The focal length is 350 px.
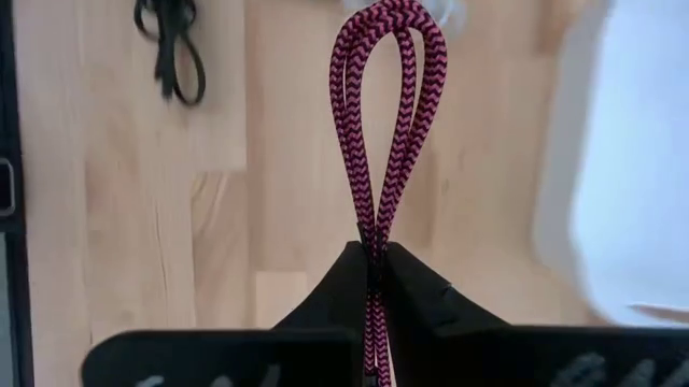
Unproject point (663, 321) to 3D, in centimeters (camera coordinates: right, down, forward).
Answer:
(21.0, 8.2, 22.6)

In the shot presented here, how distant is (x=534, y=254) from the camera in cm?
24.6

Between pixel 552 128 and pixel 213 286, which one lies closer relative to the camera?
pixel 552 128

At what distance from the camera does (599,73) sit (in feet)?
0.77

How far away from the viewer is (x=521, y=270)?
0.25 m

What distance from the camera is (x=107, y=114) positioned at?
0.28m

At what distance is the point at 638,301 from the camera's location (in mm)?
233

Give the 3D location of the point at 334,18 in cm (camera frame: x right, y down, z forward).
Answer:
(-0.5, -13.0, 25.6)

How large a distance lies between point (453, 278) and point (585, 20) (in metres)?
0.20

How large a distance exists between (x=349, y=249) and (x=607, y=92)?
239mm

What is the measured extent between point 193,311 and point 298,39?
0.743 ft

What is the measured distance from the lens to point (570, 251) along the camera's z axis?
0.794ft

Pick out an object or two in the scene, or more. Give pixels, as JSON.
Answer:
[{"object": "dark red cable", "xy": [387, 129]}]

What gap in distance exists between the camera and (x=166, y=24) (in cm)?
24.8

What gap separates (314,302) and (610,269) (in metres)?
0.26

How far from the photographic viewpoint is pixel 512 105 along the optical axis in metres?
0.24

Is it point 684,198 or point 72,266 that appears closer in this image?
point 684,198
